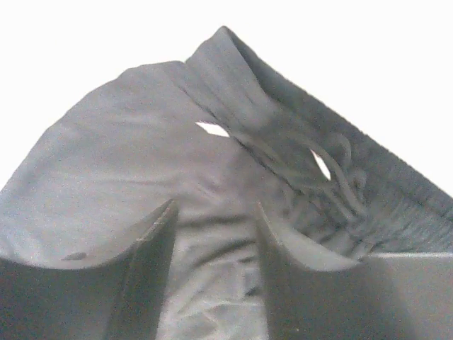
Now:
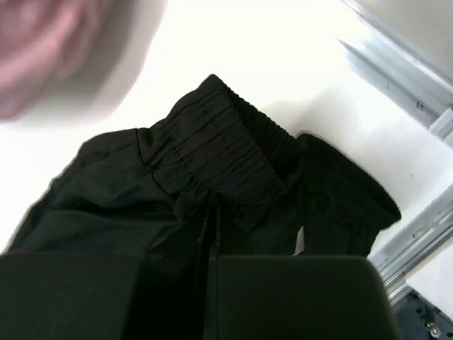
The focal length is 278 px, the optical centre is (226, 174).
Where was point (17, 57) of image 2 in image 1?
out of view
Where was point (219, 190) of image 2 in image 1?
moved
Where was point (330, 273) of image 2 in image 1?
on the gripper
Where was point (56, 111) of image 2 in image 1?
out of view
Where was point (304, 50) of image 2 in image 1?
out of view
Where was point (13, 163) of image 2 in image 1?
out of view
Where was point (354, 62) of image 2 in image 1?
out of view
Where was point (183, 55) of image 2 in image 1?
out of view
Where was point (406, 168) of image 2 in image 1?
out of view
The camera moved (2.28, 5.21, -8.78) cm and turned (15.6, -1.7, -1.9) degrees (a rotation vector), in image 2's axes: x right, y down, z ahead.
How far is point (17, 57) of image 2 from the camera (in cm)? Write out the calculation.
Same point in image 1: out of view, so can't triangulate
Depth by eye ≈ 20.4 cm
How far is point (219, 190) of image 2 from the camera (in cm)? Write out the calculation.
Same point in image 1: it moved, so can't triangulate
Depth by eye ≈ 13.2 cm
